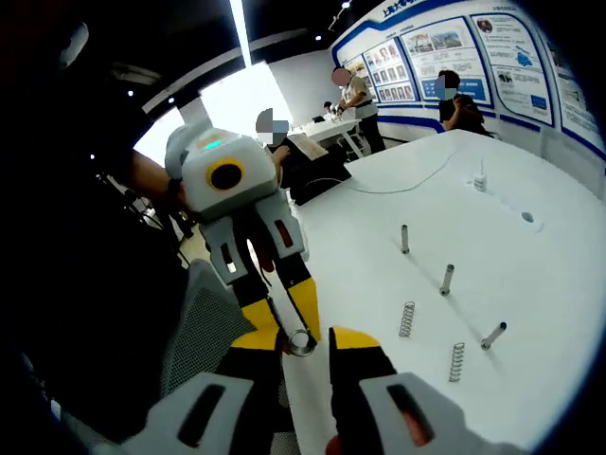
Operator: Could you estimate how far the spot at pixel (350, 324) is from the camera?
Options: 55.2 cm | 13.6 cm | 27.4 cm | 6.8 cm
Robot: 27.4 cm
Operator: Is the separation between the spot at pixel (445, 101) and the camera under 53 cm?
Options: Yes | No
Robot: No
Operator: What's the z-distance of the spot at pixel (270, 265) from the camera?
Options: 28.5 cm | 41.9 cm | 19.4 cm
Robot: 19.4 cm
Operator: From the camera, how far is the spot at pixel (245, 164)?
Options: 2.7 cm | 12.6 cm | 1.2 cm | 5.8 cm
Robot: 12.6 cm
Operator: What is the distance between the camera and the spot at pixel (283, 92)?
Options: 1504.2 cm | 740.7 cm | 364.8 cm | 3054.4 cm
Robot: 364.8 cm
Operator: is the spot at pixel (459, 346) closer than 12 cm to the camera
Options: Yes | No
Robot: No
